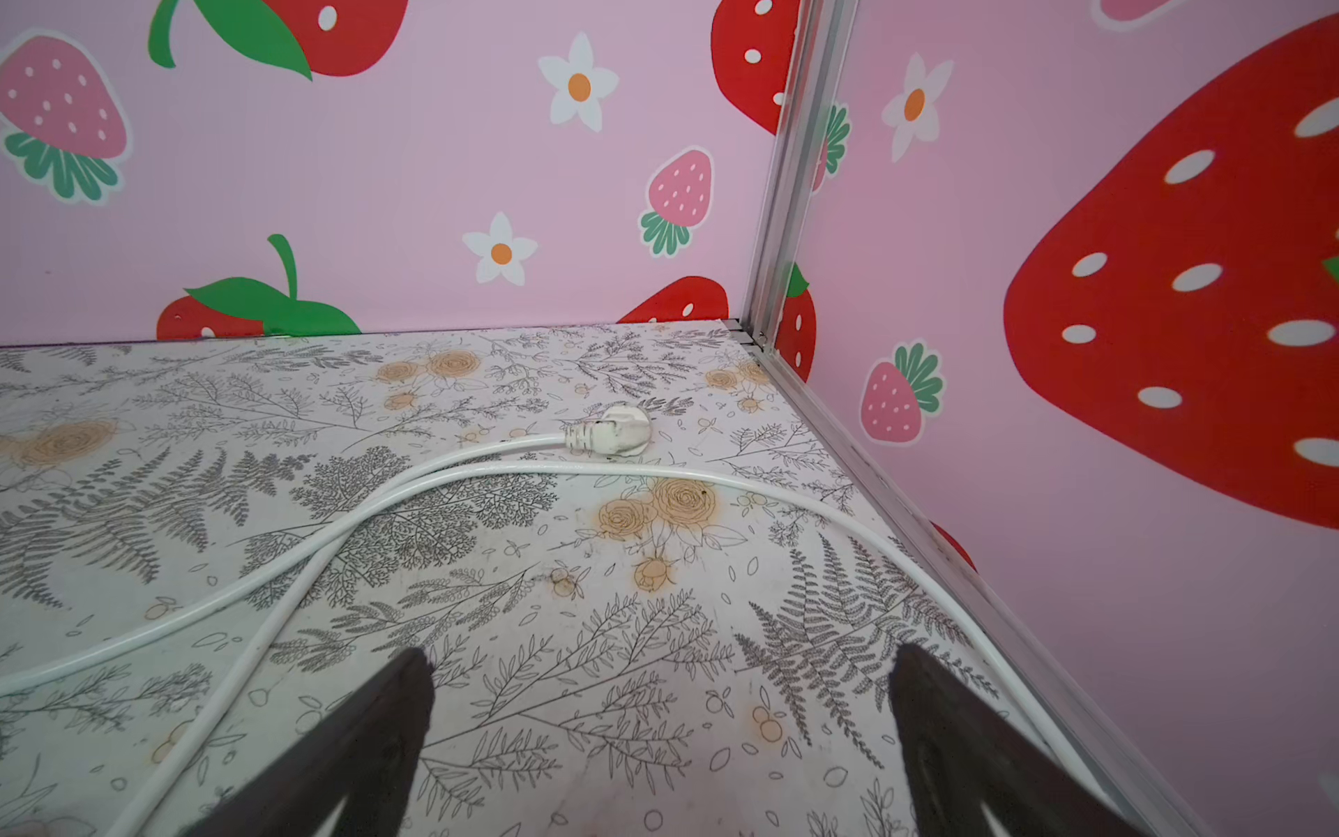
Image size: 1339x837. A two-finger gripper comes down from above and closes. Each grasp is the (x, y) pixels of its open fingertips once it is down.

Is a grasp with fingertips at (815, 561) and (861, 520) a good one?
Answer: Yes

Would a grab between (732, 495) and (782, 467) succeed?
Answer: No

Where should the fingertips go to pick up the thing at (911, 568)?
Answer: [[844, 594], [847, 502]]

